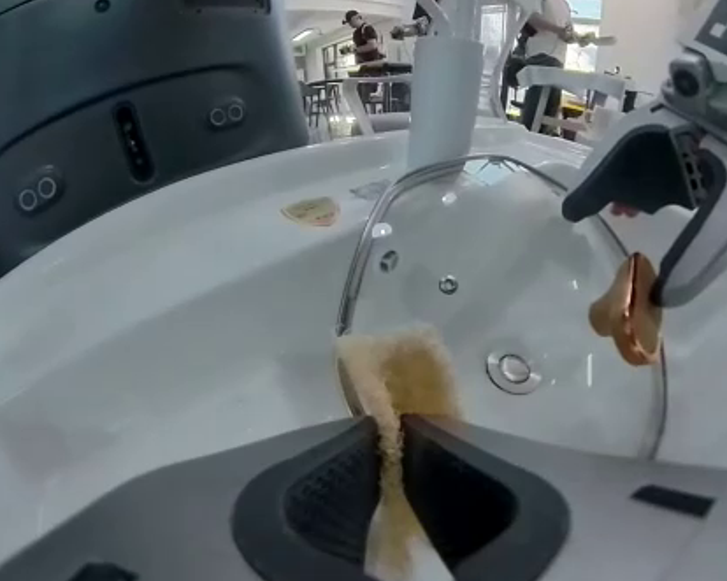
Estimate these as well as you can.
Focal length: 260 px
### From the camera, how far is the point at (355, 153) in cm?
Around 22 centimetres.

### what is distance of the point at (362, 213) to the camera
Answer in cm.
That's 18 centimetres.

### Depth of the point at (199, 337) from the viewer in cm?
Estimated at 13 centimetres.

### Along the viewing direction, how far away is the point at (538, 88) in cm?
Its depth is about 114 centimetres.

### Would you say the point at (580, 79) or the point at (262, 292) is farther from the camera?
Looks like the point at (580, 79).

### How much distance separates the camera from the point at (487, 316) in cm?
Somewhere near 28 centimetres.

